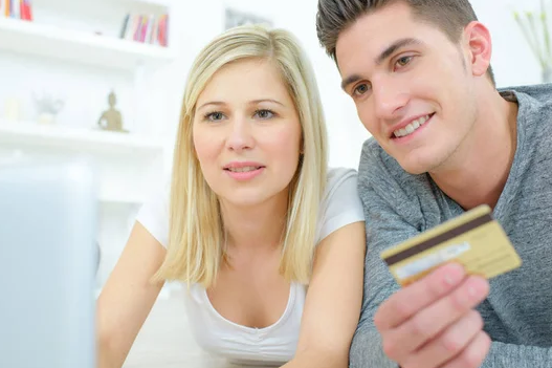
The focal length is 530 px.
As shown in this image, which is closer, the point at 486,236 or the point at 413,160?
the point at 486,236

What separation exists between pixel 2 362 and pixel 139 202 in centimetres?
297

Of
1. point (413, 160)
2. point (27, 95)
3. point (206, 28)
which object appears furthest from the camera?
point (206, 28)

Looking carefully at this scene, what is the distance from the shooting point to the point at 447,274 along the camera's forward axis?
567mm

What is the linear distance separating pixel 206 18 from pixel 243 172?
9.45 feet

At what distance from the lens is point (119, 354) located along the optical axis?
1.17 meters

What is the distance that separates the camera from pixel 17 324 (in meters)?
0.34

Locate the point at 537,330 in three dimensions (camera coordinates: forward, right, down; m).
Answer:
(1.10, 0.53, 0.30)

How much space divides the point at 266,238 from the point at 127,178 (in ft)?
7.76

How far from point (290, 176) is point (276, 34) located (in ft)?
1.17

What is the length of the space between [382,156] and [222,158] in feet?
1.32

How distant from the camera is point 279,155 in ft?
3.94

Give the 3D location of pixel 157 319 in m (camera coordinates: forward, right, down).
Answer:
(2.44, -0.54, 0.62)

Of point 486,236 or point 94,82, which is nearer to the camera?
point 486,236

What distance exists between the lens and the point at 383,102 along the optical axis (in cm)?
108

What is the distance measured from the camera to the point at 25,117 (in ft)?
10.2

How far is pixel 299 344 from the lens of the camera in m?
1.03

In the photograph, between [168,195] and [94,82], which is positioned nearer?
[168,195]

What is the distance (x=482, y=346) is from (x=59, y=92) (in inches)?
124

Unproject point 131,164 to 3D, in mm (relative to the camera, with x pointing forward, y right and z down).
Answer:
(3519, -957, -132)

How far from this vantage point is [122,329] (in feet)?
3.87

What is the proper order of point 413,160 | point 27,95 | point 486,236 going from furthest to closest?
point 27,95 > point 413,160 > point 486,236

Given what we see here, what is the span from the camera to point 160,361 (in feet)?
4.98
